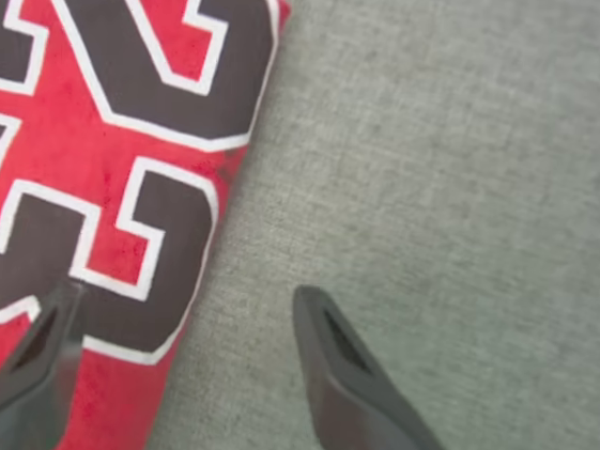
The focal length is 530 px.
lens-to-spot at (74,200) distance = 10.9 cm
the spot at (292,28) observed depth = 13.8 cm
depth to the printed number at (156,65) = 11.7 cm
